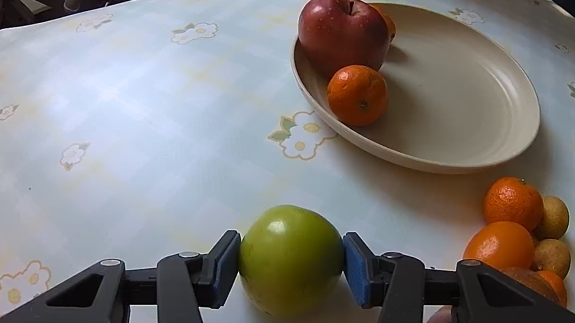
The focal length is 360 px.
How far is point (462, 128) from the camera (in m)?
0.23
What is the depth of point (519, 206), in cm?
16.5
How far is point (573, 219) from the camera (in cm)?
18.9
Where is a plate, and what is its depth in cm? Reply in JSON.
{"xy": [488, 137], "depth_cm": 22.8}
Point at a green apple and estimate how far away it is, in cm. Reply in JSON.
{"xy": [290, 259], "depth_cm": 12.5}
